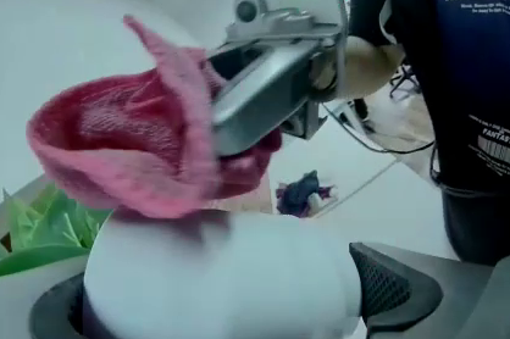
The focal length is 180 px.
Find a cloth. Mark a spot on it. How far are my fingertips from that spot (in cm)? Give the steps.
Where the fingertips would meet: at (260, 244), depth ≈ 11.0 cm
Cloth: at (293, 195), depth ≈ 80.6 cm
Forward = object depth - fingertip depth = 80.6 - 11.0 = 69.6 cm
Right of the fingertips ≈ 19.4 cm
Down from the fingertips ≈ 11.0 cm
Total distance = sqrt(forward^2 + right^2 + down^2) = sqrt(69.6^2 + 19.4^2 + 11.0^2) = 73.1 cm
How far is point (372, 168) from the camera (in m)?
0.669
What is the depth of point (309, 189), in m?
0.777
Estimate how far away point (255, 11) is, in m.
0.128
